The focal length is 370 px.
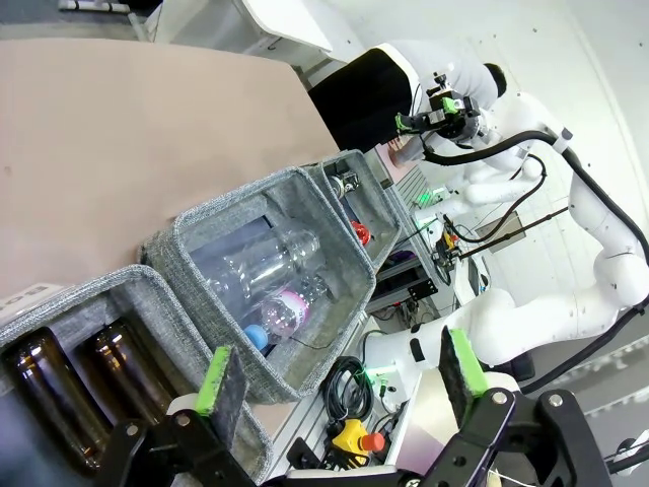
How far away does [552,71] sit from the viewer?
2445mm

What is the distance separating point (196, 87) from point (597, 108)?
10.807 ft

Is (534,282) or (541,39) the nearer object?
(541,39)

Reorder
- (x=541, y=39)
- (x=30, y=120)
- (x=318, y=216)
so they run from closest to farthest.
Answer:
(x=30, y=120) → (x=318, y=216) → (x=541, y=39)

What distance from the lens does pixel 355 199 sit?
883mm

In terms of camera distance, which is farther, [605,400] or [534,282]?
[534,282]

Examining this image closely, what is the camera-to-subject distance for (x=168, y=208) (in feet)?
1.41

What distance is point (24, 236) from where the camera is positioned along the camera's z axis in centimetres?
26.1

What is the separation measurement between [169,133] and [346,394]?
64.1 cm

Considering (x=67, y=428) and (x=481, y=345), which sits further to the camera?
(x=481, y=345)

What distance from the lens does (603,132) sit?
2.44 m

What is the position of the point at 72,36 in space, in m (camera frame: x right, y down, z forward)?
(-1.202, -1.014, 1.240)

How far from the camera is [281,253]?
1.893 feet

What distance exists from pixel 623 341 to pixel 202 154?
3664mm

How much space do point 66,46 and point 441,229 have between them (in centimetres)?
194.8

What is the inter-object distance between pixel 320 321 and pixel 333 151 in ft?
1.76

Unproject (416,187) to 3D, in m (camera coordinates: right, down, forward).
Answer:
(0.582, -0.392, 2.269)

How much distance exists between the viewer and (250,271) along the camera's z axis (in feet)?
1.65

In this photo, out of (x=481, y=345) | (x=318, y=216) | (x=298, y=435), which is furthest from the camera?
(x=481, y=345)

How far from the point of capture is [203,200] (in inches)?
19.21

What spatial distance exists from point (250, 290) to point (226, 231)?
8.6 cm

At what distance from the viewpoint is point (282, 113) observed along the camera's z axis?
786 millimetres

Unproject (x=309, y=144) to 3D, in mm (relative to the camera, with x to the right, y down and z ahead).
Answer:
(-35, -245, 840)
